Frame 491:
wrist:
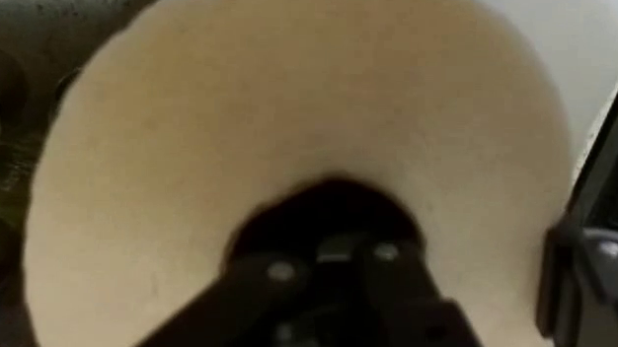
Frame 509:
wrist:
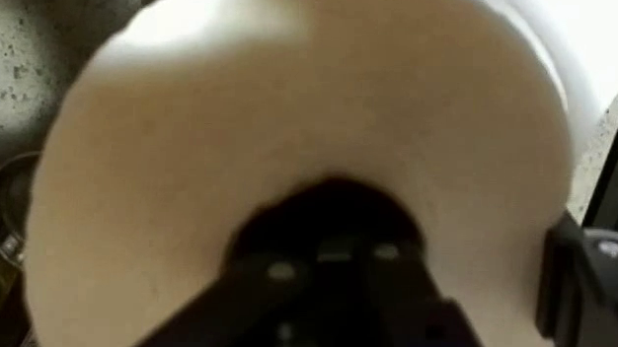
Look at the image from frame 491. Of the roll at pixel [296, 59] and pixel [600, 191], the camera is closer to the roll at pixel [296, 59].
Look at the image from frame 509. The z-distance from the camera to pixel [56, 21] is 58.8 centimeters.
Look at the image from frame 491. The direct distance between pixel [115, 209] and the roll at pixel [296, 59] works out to 4.4 centimeters.
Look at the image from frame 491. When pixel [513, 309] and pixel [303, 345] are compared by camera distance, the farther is pixel [513, 309].
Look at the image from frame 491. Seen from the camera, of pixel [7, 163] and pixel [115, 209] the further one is pixel [7, 163].
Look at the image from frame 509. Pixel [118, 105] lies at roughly 12.8 centimeters from the camera.
